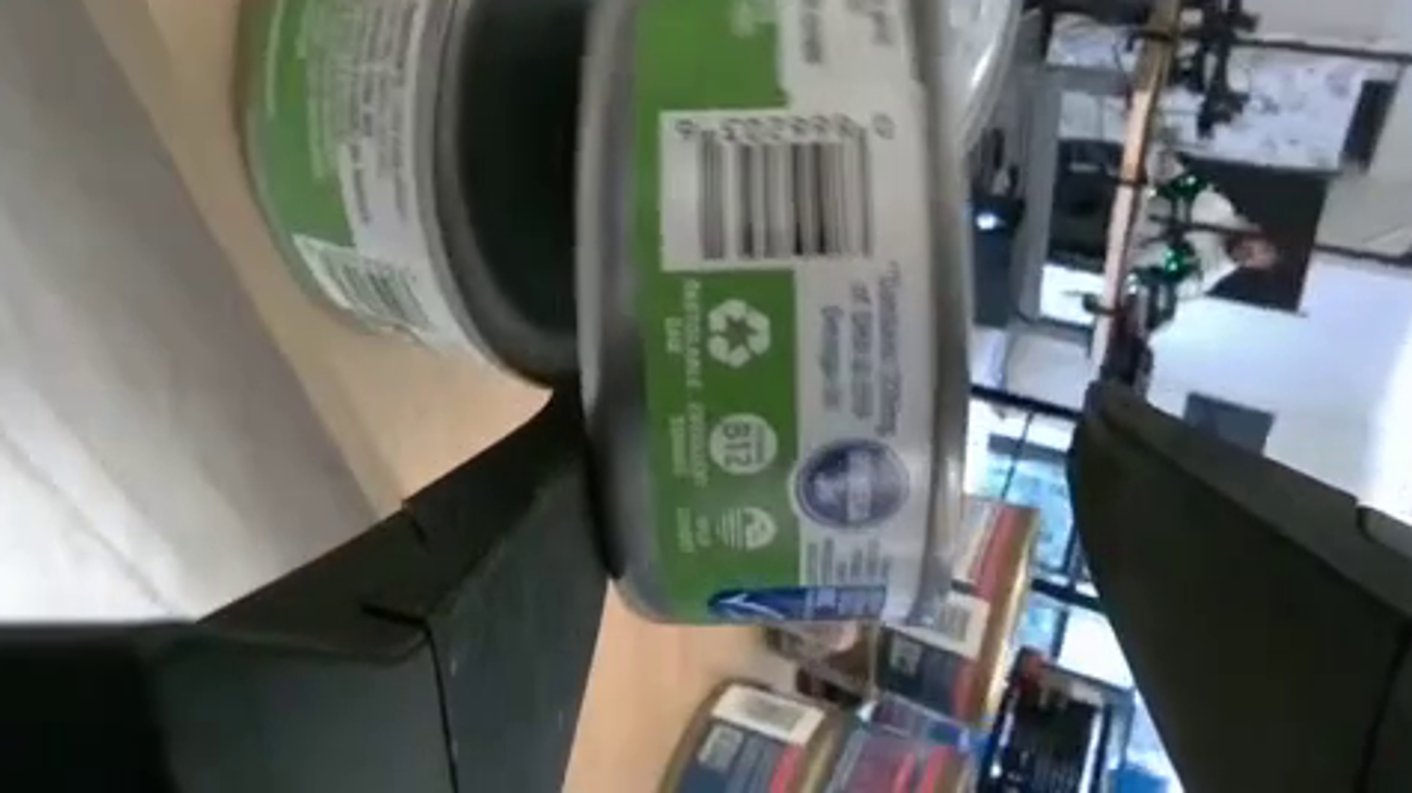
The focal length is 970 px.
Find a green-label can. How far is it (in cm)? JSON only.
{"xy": [774, 256], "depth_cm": 8.3}
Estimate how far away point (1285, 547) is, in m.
0.07
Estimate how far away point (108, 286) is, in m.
0.16
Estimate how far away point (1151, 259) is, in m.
3.53
